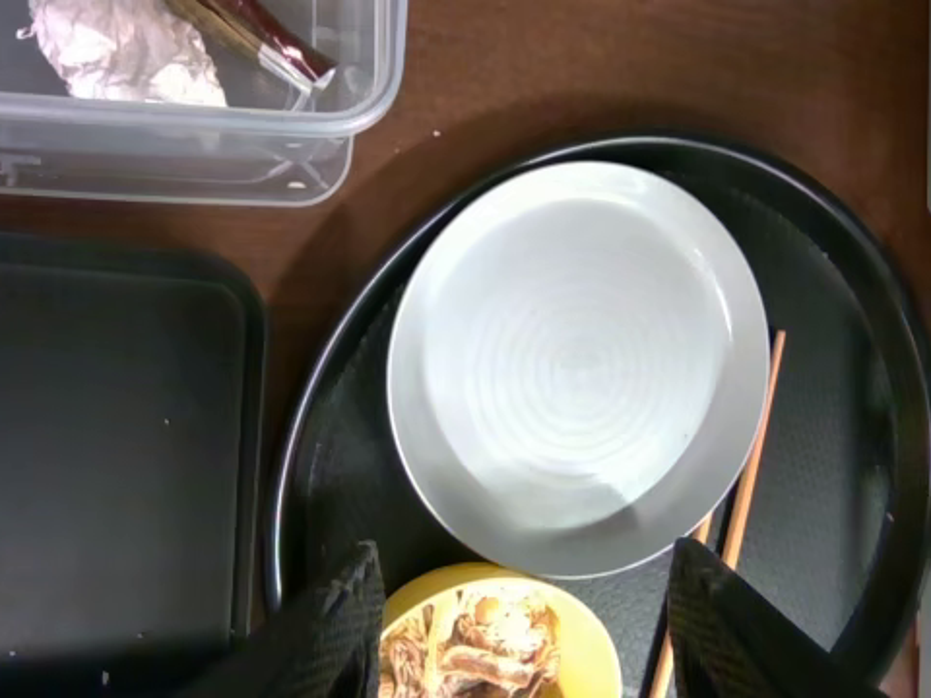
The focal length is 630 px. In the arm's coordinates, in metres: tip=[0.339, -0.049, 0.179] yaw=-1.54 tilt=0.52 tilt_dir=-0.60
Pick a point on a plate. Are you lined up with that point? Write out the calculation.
Plate: pixel (578, 359)
Going straight down, the gripper lands at: (394, 412)
Error right in the image ~ 0.089 m
Error up in the image ~ 0.020 m
Image right, in the arm's axes = (cos(yaw), sin(yaw)) = (cos(-1.54), sin(-1.54)) = (0.031, -1.000)
Image up, in the arm's axes = (-sin(yaw), cos(yaw)) = (1.000, 0.031)
Move = error right * image right + error up * image up = 0.089 * (0.031, -1.000) + 0.020 * (1.000, 0.031) = (0.023, -0.088) m
New position = tip + move = (0.339, -0.049) + (0.023, -0.088) = (0.362, -0.137) m
Distance to move = sqrt(0.023**2 + (-0.088)**2) = 0.091 m
Lined up (within 0.02 m)? 0.091 >= 0.02, so no
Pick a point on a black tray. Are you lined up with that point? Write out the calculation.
Black tray: pixel (846, 501)
Going straight down, the gripper lands at: (394, 412)
Error right in the image ~ 0.262 m
Error up in the image ~ -0.065 m
Image right, in the arm's axes = (cos(yaw), sin(yaw)) = (cos(-1.54), sin(-1.54)) = (0.031, -1.000)
Image up, in the arm's axes = (-sin(yaw), cos(yaw)) = (1.000, 0.031)
Move = error right * image right + error up * image up = 0.262 * (0.031, -1.000) + (-0.065) * (1.000, 0.031) = (-0.057, -0.264) m
New position = tip + move = (0.339, -0.049) + (-0.057, -0.264) = (0.282, -0.313) m
Distance to move = sqrt((-0.057)**2 + (-0.264)**2) = 0.270 m
Lined up (within 0.02 m)? 0.270 >= 0.02, so no
